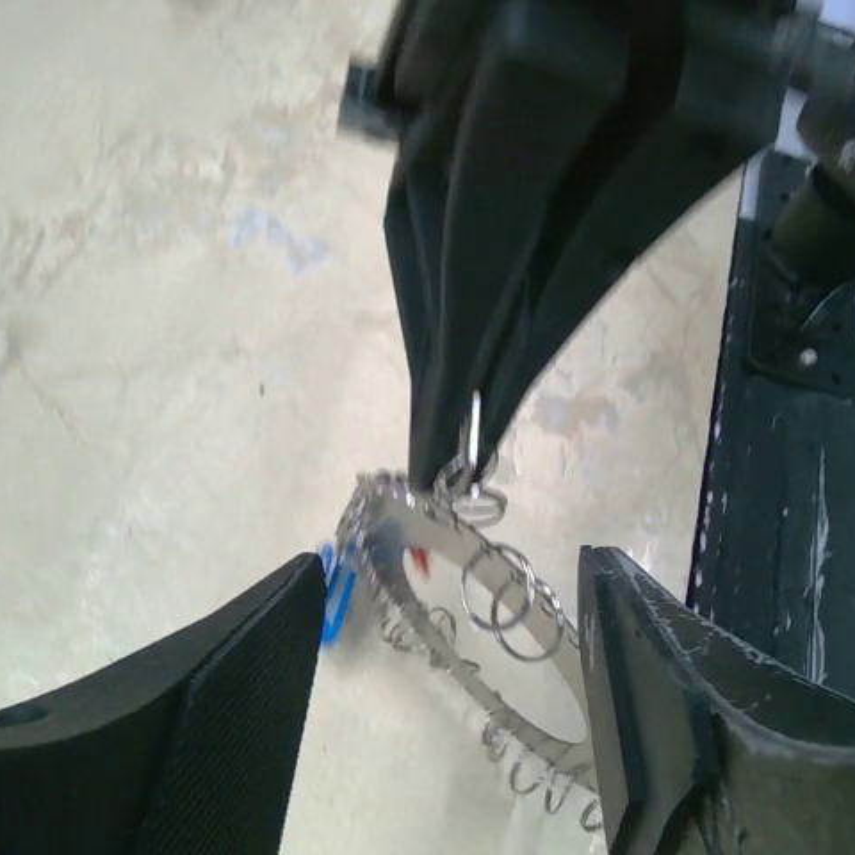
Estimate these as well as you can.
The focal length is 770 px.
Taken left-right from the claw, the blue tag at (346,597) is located 0.060m to the left.
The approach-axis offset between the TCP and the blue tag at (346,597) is 0.090m.
